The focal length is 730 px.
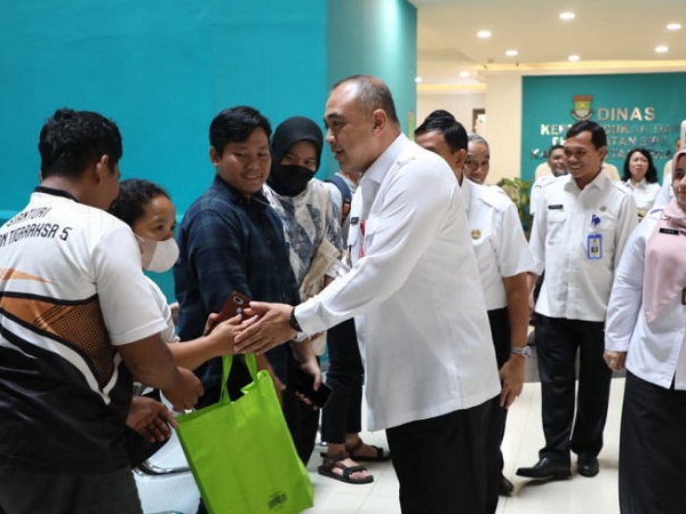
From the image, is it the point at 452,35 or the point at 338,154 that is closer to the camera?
the point at 338,154

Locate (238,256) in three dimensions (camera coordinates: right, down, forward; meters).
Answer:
(-0.32, 0.00, 2.28)

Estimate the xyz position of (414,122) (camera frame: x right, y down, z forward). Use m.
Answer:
(0.82, -1.55, 8.41)

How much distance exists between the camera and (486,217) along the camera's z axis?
9.56ft

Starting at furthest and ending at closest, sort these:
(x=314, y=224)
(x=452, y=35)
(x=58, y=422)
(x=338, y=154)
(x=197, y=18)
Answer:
(x=452, y=35)
(x=197, y=18)
(x=314, y=224)
(x=338, y=154)
(x=58, y=422)

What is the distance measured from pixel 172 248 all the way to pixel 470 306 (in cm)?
109

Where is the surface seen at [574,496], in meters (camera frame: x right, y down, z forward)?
(1.08, 1.12, 3.38)

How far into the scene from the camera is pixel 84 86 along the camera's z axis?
5452 mm

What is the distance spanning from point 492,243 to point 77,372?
178 cm

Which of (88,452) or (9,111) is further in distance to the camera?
(9,111)

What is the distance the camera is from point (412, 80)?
816 cm

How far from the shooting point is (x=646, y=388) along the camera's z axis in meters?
2.47

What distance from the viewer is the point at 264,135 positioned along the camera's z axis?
2.44 metres

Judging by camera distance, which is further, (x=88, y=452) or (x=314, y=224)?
(x=314, y=224)

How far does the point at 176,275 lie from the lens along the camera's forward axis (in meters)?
2.45

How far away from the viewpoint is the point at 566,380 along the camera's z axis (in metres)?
3.60

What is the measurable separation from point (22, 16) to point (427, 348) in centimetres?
487

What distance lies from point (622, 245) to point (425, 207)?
211cm

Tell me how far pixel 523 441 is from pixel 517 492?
72 cm

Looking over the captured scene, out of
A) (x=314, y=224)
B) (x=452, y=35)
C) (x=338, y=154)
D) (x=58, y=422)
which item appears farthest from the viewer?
(x=452, y=35)

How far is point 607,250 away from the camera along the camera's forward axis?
3.56 m

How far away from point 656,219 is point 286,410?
1.47 m

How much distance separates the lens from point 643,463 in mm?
2476
